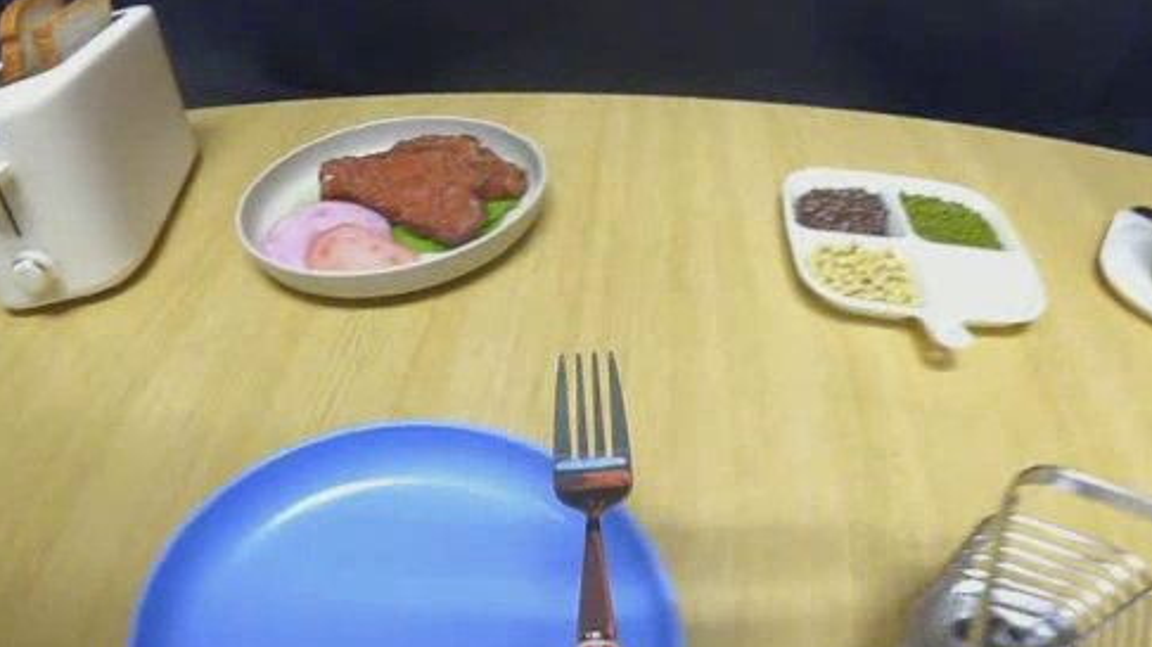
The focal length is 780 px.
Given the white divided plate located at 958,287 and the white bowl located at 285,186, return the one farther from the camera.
It's the white bowl.
